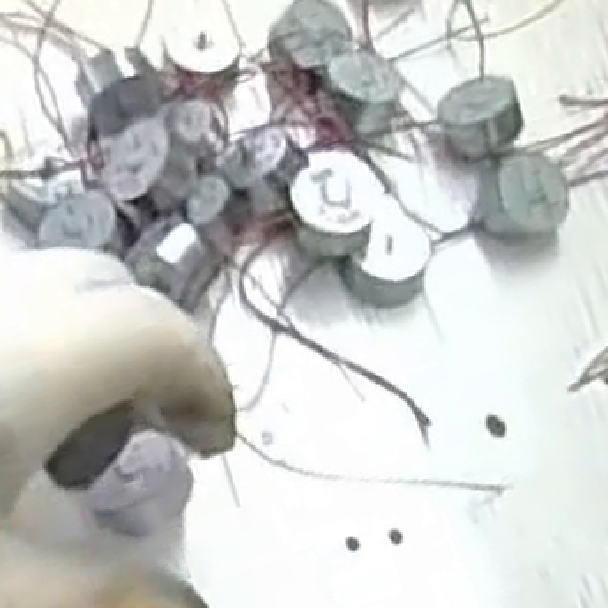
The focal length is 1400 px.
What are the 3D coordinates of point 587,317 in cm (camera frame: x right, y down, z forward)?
(8.1, 0.4, 39.7)

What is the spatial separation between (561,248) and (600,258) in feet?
0.038

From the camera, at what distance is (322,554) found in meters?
0.351

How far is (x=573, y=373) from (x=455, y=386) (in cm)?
3.4

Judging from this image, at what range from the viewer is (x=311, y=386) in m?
0.377

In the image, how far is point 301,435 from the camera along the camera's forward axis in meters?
0.369

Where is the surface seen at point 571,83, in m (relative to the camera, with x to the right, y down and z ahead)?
(0.085, -0.069, 0.444)

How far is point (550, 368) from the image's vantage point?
388 mm

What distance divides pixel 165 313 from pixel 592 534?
0.452ft

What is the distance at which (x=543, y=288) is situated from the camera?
0.402 metres

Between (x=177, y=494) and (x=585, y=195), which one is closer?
(x=177, y=494)

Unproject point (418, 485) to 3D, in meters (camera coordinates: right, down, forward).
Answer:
(0.030, 0.047, 0.363)

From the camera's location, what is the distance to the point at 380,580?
349 mm

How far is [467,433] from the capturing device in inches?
14.73

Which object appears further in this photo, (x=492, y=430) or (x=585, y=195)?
(x=585, y=195)

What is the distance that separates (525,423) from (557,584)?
0.046 metres

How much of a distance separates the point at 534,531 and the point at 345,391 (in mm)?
62

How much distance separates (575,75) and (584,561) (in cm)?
16.4

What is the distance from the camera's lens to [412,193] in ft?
1.386

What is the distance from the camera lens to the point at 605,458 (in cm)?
37.4
